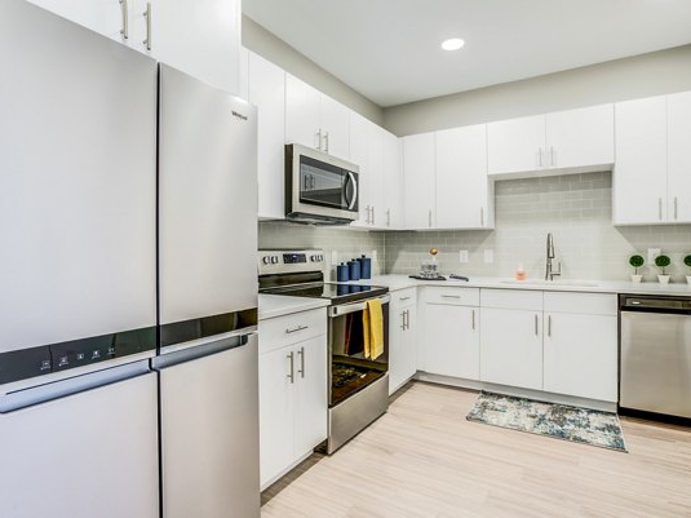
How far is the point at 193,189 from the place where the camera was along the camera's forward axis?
1324mm

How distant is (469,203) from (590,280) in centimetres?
115

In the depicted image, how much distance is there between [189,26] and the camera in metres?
1.46

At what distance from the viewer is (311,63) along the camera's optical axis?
3328 mm

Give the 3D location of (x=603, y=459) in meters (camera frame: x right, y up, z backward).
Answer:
(1.44, -1.12, -2.40)

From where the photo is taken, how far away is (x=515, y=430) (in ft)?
9.02

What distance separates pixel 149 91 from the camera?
119 centimetres

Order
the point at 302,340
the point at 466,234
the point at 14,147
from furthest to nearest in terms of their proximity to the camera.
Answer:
the point at 466,234
the point at 302,340
the point at 14,147

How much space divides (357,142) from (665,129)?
216 cm

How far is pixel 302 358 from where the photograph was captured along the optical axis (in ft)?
6.97

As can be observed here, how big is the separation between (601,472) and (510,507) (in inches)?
26.2

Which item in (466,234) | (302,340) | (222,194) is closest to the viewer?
(222,194)

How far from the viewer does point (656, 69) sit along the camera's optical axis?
130 inches

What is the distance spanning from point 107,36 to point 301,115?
152cm

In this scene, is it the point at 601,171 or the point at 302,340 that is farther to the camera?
the point at 601,171

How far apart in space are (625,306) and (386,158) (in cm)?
212

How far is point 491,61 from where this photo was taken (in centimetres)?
333

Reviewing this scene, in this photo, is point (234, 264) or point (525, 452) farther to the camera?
point (525, 452)

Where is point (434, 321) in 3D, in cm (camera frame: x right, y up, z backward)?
(75, -52, -357)

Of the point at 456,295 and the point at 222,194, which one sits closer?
the point at 222,194

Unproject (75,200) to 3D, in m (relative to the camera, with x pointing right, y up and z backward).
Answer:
(-0.66, 0.14, -1.01)

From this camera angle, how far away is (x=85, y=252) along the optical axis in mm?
1031

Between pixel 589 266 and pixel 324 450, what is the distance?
2610 mm
